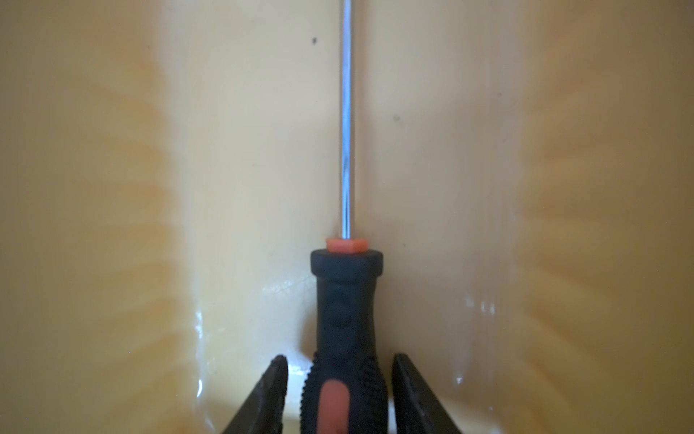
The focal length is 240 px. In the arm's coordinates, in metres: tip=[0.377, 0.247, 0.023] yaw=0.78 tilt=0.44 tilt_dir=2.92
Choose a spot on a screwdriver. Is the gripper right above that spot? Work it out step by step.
Screwdriver: at (345, 380)
Where the gripper would land: (338, 365)
Gap right in the picture ≈ 0.007 m
Gap up in the picture ≈ 0.007 m, ignoring height (the point only appears below the landing spot because of the viewpoint)
Picture right, in the arm's axes = (cos(yaw), sin(yaw)) = (cos(0.78), sin(0.78)) = (0.711, 0.703)
Picture up, in the arm's axes = (-sin(yaw), cos(yaw)) = (-0.703, 0.711)
Move = gap right × picture right + gap up × picture up = 0.007 × (0.711, 0.703) + 0.007 × (-0.703, 0.711) = (0.000, 0.010) m
Goal = tip + move = (0.377, 0.247) + (0.000, 0.010) = (0.377, 0.257) m
Length of the move = √(0.000² + 0.010²) = 0.010 m
Lined up (within 0.02 m)? 0.010 < 0.02, so yes
